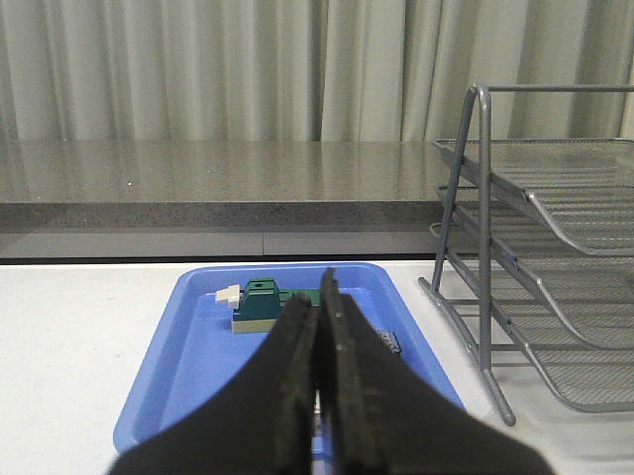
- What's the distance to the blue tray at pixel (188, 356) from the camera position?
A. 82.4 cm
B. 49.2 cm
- B
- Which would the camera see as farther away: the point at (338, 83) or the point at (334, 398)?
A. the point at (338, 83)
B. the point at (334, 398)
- A
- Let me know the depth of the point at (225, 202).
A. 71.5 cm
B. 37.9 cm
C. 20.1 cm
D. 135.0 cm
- A
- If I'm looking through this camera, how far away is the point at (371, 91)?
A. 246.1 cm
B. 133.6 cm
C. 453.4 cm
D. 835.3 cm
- B
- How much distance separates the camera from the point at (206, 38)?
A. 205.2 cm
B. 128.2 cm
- B
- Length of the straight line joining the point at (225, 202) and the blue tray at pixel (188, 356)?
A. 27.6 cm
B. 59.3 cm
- A
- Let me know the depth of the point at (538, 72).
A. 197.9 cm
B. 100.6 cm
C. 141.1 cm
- C
